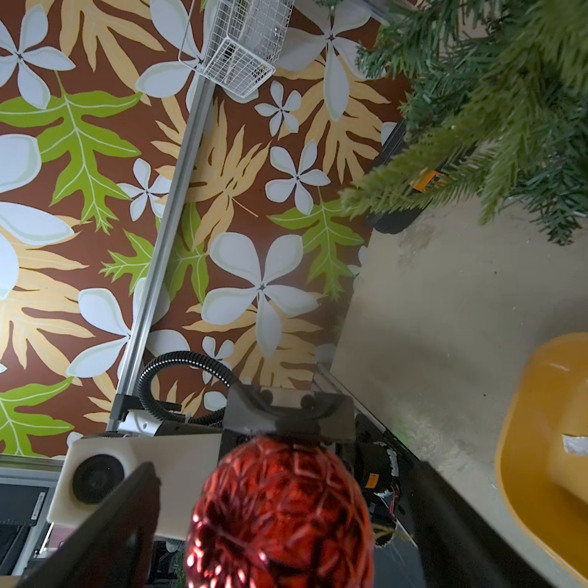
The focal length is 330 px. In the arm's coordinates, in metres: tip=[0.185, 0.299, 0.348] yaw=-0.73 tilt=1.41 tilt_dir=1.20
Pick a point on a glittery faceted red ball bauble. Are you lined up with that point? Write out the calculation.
Glittery faceted red ball bauble: at (281, 525)
Where the gripper would land, going straight down: (283, 481)
Offset right in the image ≈ 0.002 m
Offset up in the image ≈ -0.010 m
Image right, in the arm's axes = (cos(yaw), sin(yaw)) = (cos(-0.73), sin(-0.73)) = (0.745, -0.667)
Image up, in the arm's axes = (-sin(yaw), cos(yaw)) = (0.667, 0.745)
Move = offset right · image right + offset up · image up = 0.002 · (0.745, -0.667) + (-0.010) · (0.667, 0.745) = (-0.005, -0.009) m
Goal = tip + move = (0.185, 0.299) + (-0.005, -0.009) = (0.180, 0.290) m
Length of the move = √((-0.005)² + (-0.009)²) = 0.010 m
Lined up (within 0.02 m)? 0.010 < 0.02, so yes
